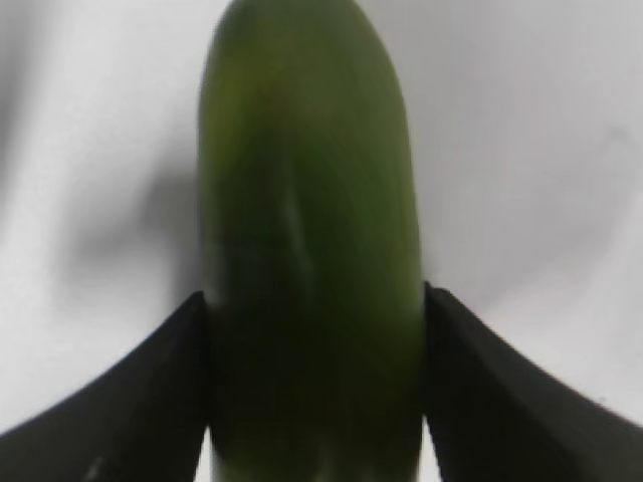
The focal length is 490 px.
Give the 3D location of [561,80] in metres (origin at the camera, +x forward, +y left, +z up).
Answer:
(0.108, -0.052, 0.031)

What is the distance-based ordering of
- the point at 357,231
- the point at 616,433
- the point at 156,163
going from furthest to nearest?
the point at 156,163, the point at 357,231, the point at 616,433

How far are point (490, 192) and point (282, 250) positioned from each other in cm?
5.5

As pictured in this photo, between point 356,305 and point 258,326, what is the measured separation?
0.02 metres

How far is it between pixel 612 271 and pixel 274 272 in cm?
8.5

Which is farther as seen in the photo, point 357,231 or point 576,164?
point 576,164

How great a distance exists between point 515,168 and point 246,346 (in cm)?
7.1

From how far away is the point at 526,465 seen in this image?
64 millimetres

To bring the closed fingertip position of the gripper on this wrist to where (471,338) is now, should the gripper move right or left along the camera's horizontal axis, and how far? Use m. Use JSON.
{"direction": "right", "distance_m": 0.029}

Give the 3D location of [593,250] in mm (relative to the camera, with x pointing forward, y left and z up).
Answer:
(119, -64, -7)

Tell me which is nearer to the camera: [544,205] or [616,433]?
[616,433]

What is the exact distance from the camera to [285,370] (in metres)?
0.09

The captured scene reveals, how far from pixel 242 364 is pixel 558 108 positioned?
0.09m

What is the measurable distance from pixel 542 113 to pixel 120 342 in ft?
0.37

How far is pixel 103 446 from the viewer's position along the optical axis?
6.2 centimetres

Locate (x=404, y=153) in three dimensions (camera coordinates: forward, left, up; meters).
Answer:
(0.101, -0.016, 0.014)

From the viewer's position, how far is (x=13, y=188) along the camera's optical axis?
113 millimetres

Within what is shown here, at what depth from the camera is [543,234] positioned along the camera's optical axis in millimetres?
117

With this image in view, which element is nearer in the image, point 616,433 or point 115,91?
point 616,433

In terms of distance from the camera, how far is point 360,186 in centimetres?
8.8

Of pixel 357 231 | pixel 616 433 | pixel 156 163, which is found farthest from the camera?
pixel 156 163

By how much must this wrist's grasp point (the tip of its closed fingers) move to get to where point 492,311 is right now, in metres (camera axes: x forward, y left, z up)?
(0.001, -0.043, 0.003)

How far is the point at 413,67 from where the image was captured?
0.11 meters

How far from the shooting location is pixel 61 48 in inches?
4.14

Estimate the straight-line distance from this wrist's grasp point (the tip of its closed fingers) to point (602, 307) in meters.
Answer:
0.07

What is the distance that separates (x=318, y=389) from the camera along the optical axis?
0.09 meters
